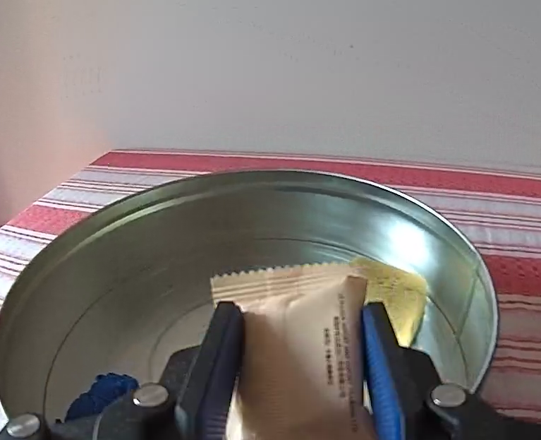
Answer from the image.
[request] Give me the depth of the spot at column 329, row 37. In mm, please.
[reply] 462
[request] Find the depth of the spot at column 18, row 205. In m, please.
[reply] 0.764
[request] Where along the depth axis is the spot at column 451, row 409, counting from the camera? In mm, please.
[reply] 72
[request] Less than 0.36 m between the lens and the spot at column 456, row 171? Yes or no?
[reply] No
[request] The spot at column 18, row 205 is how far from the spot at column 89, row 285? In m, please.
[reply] 0.613
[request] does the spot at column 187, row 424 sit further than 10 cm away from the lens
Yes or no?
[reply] No
